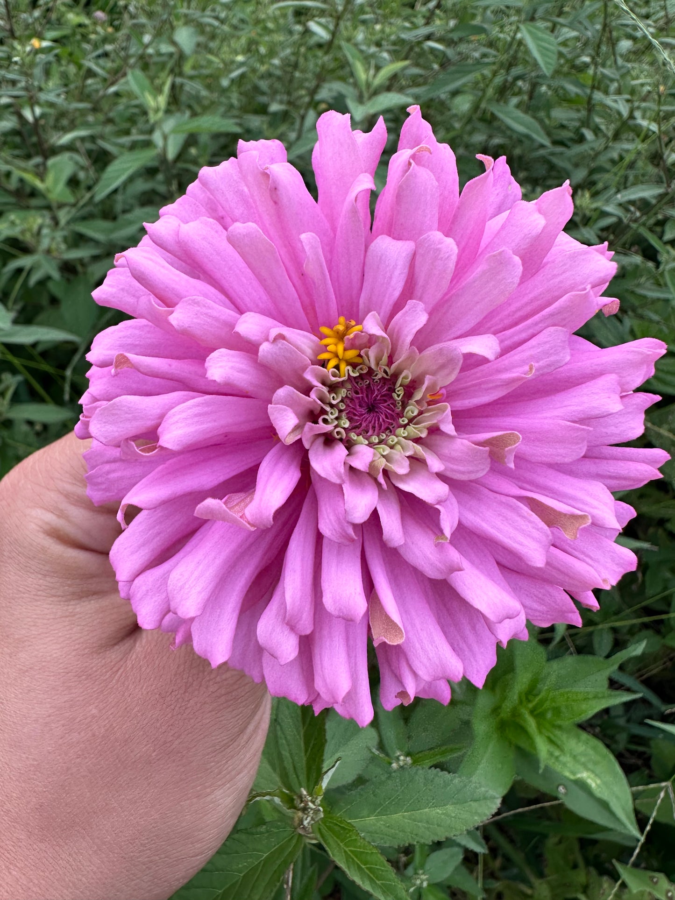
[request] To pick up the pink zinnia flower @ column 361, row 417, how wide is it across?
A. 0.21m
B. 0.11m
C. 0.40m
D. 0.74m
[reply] B
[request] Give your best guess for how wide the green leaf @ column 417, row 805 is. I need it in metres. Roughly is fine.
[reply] 0.02m
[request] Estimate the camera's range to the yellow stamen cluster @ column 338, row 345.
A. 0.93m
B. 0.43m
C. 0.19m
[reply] C
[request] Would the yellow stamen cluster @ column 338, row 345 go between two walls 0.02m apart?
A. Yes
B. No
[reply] A
